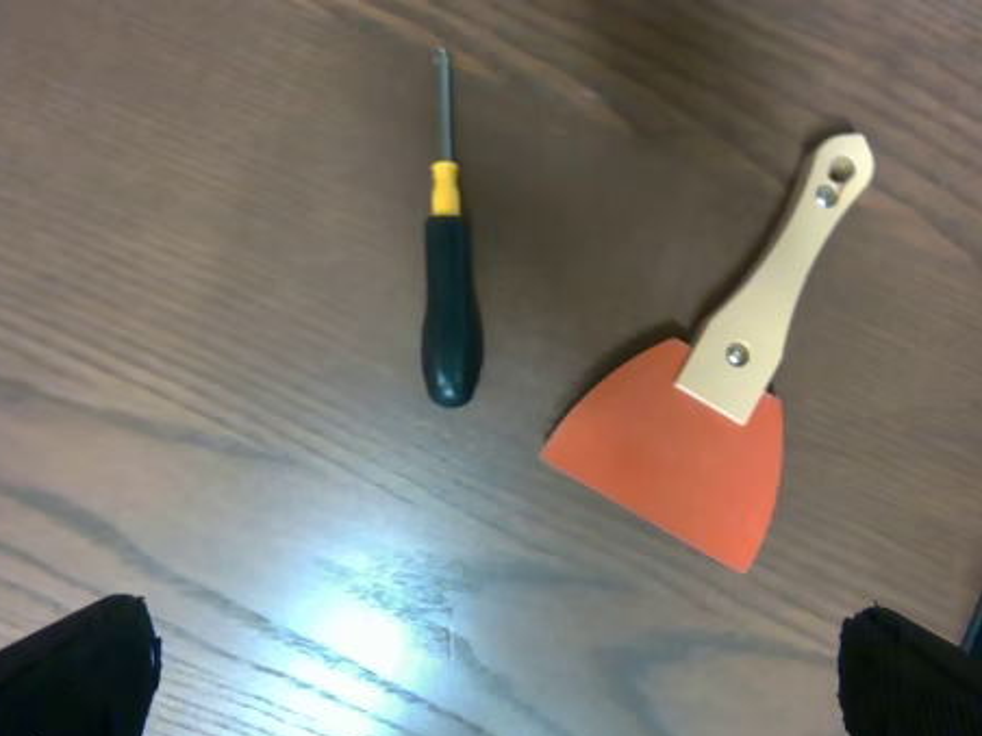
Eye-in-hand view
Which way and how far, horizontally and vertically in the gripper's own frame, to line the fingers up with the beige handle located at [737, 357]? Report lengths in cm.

Right by 9.6 cm / down by 4.2 cm.

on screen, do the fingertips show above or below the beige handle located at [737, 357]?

Below.

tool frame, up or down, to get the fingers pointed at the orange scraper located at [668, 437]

Down.

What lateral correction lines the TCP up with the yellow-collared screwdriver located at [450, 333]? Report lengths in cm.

Left by 2.0 cm.

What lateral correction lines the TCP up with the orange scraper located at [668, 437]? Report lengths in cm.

Right by 6.7 cm.

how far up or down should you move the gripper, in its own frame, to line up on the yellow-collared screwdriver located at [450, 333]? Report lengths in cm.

Down by 2.9 cm.

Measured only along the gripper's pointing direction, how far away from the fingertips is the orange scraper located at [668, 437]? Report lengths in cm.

Around 17.8 cm.

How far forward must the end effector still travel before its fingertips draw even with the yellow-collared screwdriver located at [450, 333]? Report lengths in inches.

Around 7.5 in.

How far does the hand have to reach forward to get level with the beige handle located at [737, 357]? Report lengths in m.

Around 0.195 m.

